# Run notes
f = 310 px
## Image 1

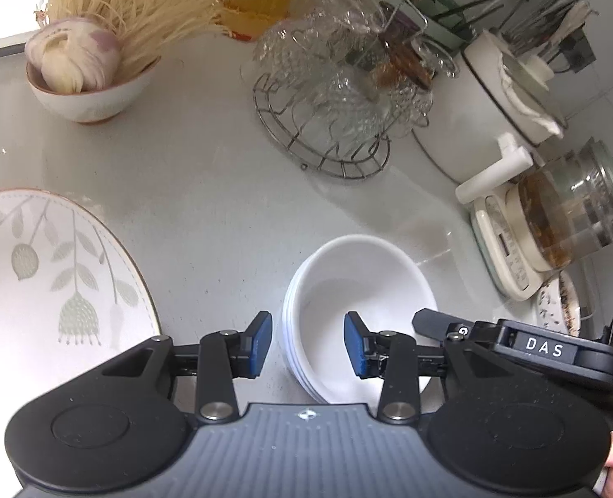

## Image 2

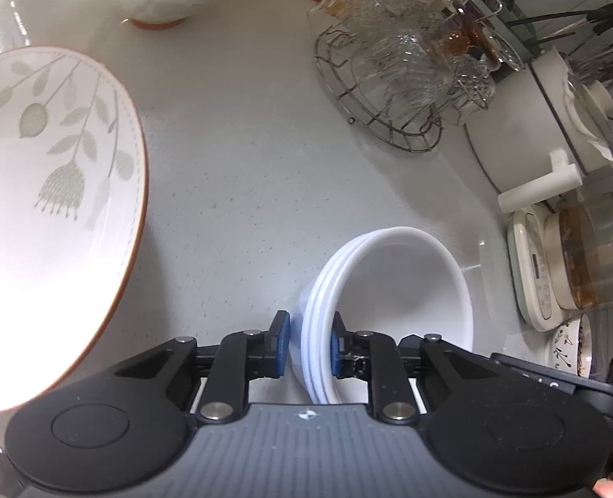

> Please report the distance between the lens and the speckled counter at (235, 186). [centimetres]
19.1 cm
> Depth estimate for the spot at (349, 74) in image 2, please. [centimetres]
25.5 cm
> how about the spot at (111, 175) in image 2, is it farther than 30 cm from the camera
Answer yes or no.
no
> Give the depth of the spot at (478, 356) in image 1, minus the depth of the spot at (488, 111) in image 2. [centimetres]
-23.5 cm
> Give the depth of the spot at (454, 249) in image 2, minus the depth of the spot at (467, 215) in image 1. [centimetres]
-11.0 cm
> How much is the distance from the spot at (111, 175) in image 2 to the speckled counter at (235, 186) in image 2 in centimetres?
8.4 cm
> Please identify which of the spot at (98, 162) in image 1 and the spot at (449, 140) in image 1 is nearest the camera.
the spot at (98, 162) in image 1
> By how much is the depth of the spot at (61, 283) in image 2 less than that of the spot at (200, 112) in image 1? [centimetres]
13.3 cm
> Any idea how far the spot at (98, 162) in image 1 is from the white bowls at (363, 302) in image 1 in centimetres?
23.0 cm
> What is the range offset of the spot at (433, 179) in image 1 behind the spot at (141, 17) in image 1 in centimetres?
22.8 cm
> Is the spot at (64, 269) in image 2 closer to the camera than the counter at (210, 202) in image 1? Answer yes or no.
yes
